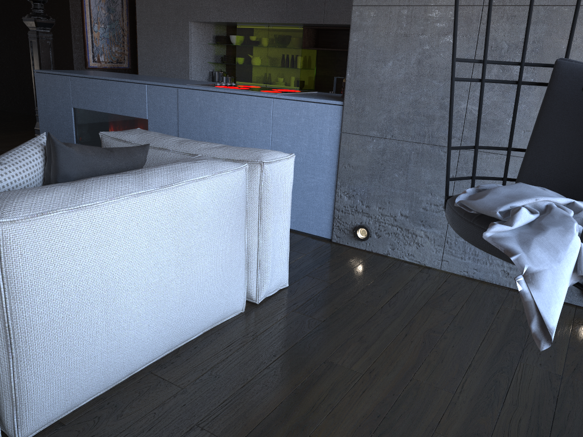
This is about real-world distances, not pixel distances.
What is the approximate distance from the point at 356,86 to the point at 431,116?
1.49 feet

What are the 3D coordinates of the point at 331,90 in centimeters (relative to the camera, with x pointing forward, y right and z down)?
(615, 49, -160)

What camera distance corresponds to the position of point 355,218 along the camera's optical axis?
2964 mm

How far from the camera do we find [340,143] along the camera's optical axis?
2907mm

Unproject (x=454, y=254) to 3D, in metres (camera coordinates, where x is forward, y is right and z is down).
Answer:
(2.69, 0.87, 0.17)

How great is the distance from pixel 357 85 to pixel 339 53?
3.46m

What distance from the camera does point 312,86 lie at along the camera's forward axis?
20.4 feet

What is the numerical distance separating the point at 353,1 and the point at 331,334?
1749 mm

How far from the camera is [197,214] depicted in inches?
69.9

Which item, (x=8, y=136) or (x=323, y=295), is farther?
(x=8, y=136)

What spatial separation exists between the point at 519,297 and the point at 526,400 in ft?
2.90

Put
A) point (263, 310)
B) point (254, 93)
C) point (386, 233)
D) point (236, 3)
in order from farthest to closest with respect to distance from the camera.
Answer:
point (236, 3)
point (254, 93)
point (386, 233)
point (263, 310)

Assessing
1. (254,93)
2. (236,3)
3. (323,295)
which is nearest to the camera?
(323,295)

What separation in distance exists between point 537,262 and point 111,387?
1333 mm

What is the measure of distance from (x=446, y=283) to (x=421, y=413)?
1095mm

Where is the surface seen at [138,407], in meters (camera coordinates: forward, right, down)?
(1.57, -0.47, 0.58)

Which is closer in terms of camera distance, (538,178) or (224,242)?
(538,178)

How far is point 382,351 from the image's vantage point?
1953 mm

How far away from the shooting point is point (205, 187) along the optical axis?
1814mm

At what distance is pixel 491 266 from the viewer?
2604mm

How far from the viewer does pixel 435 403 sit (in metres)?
1.67

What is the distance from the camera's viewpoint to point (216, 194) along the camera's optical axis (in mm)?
1860

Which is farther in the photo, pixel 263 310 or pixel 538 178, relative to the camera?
pixel 263 310
